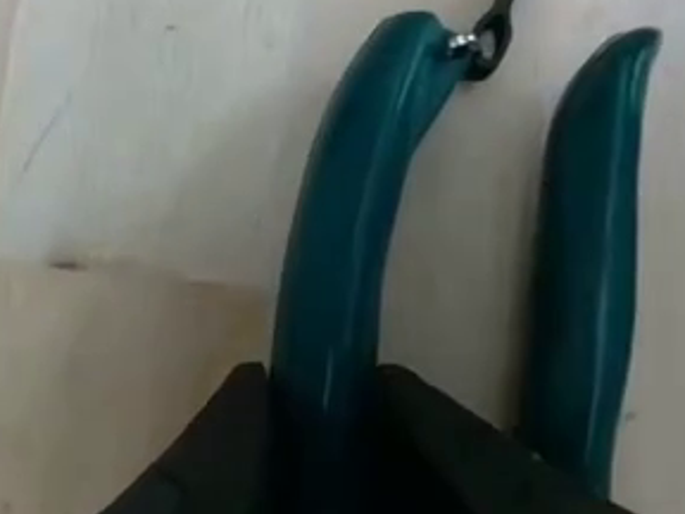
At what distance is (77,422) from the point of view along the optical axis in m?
0.101

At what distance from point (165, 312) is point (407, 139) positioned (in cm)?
4.0

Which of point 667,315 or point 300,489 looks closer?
point 300,489

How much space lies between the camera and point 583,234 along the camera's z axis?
105mm

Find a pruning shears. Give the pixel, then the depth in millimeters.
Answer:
(343, 303), 94 millimeters

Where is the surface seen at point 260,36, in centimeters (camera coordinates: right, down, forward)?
(-1.2, -3.2, 11.3)

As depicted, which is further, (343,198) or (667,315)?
(667,315)

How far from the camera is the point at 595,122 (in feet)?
0.350

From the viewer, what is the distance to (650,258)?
0.387 feet

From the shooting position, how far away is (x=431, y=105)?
0.340ft

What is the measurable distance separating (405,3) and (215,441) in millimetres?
72

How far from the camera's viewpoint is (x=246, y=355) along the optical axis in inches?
4.19

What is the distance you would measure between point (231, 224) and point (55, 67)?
34 mm

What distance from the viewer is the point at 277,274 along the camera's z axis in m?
0.109

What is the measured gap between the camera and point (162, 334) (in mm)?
105

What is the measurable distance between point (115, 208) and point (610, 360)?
0.069m

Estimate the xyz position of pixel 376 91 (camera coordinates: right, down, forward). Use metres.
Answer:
(0.004, -0.021, 0.099)
